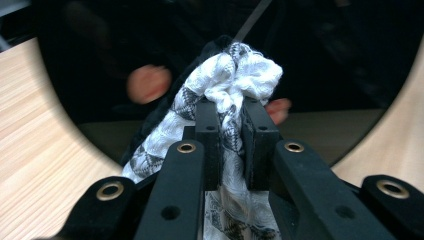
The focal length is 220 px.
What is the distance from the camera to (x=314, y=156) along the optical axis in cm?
7.1

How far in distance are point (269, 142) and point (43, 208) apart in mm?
200

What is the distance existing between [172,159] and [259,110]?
0.045 m

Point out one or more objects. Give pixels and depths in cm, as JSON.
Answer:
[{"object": "cloth", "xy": [235, 75], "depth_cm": 10.6}]

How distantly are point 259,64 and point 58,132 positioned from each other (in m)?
0.227

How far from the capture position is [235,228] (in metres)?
0.093

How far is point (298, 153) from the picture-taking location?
7.2cm

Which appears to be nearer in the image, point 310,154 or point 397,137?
point 310,154

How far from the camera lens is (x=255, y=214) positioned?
0.294 feet

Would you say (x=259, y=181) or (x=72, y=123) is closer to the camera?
(x=259, y=181)

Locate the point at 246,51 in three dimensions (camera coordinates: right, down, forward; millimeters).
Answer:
(17, -34, 107)

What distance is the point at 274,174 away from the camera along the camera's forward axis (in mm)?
80

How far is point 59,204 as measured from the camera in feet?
0.592

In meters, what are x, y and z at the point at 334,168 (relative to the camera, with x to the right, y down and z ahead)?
(0.105, 0.041, 0.184)

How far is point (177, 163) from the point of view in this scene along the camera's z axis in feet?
0.217

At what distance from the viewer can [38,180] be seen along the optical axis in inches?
7.70

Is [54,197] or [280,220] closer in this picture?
[280,220]

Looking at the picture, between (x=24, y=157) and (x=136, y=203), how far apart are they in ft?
0.731
